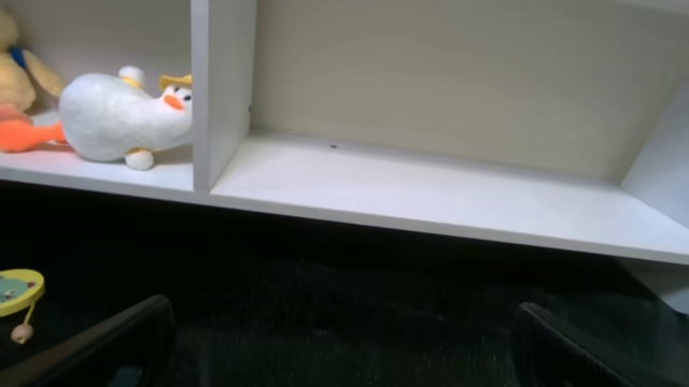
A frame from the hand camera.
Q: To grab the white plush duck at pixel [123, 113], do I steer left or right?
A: Left, that's it.
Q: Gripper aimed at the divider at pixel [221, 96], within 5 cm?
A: no
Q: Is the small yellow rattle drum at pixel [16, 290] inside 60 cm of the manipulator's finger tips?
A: yes
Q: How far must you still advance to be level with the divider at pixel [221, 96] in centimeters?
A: That'd be 22.7 cm.
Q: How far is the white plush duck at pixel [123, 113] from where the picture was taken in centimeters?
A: About 29.0 cm.
